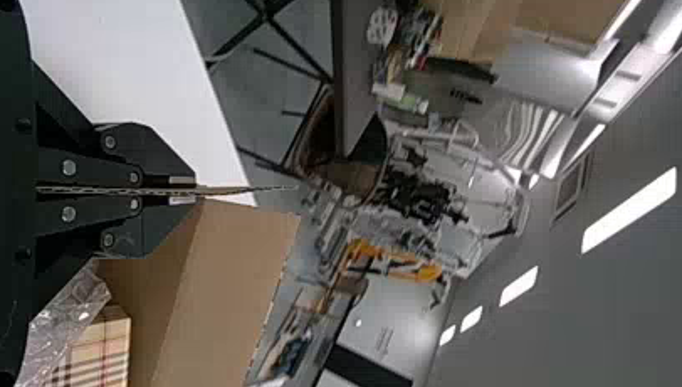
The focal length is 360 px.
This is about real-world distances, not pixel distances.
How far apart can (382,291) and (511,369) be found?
5.631 metres

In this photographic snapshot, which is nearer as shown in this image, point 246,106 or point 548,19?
point 246,106

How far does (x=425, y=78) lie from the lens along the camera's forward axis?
167.62 inches

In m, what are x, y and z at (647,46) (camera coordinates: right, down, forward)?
(2.569, -1.235, 3.007)

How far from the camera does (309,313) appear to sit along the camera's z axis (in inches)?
204.24

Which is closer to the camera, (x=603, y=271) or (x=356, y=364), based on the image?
(x=603, y=271)

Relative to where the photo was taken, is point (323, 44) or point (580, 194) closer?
point (323, 44)

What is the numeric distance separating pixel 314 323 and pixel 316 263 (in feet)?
4.757

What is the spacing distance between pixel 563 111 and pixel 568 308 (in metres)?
2.070

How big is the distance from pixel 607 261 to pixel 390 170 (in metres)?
2.235

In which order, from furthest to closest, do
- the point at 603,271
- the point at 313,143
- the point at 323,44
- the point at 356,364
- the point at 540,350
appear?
the point at 356,364, the point at 540,350, the point at 603,271, the point at 323,44, the point at 313,143

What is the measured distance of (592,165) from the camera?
13.989 ft

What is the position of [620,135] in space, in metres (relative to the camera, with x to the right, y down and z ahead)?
(2.972, -0.617, 3.819)

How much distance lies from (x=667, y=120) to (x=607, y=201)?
907 mm

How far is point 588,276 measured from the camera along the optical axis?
353.4 centimetres

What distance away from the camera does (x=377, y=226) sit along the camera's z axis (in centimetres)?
520.4

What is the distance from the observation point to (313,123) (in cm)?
169.3

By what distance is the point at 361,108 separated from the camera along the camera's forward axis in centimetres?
120.1

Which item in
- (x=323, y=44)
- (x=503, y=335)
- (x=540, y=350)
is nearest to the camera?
(x=323, y=44)

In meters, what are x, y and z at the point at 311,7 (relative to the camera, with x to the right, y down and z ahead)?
(-0.199, -1.254, 2.430)

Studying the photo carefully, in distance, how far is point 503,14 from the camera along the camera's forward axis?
120.6 centimetres

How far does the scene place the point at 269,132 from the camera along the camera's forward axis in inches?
94.23

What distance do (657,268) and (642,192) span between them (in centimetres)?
77.2
